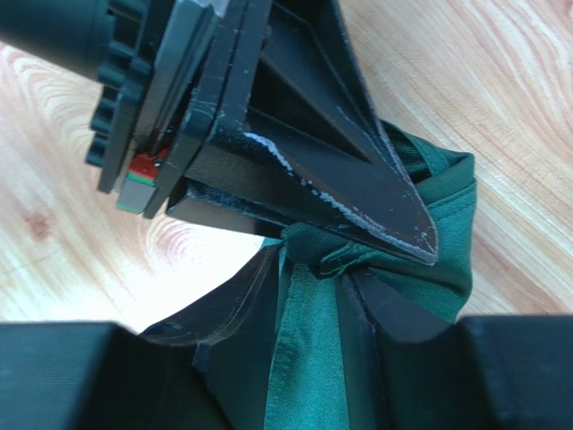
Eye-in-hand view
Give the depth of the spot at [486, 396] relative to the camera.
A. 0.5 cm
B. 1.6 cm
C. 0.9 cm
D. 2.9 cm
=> D. 2.9 cm
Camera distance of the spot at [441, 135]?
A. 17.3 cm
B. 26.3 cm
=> A. 17.3 cm
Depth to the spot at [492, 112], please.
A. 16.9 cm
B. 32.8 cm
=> A. 16.9 cm
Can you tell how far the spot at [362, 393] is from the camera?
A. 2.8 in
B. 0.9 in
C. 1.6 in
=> A. 2.8 in
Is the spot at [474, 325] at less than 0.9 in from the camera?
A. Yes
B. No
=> B. No
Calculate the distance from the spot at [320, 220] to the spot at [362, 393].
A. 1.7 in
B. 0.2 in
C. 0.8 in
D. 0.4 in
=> A. 1.7 in
